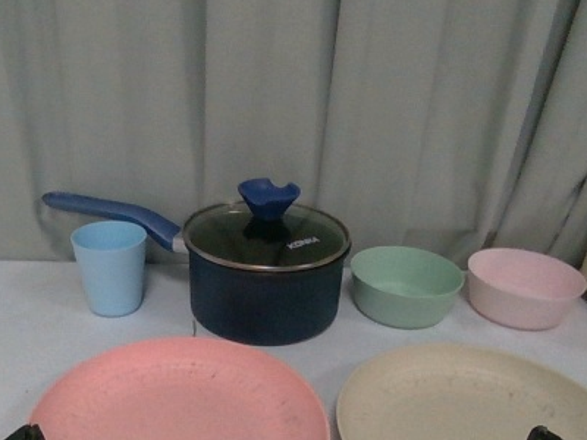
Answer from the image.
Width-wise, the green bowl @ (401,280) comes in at 11.4 cm.
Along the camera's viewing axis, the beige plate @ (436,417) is 48.6 cm out.
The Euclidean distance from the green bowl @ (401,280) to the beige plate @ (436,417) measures 23.0 cm.
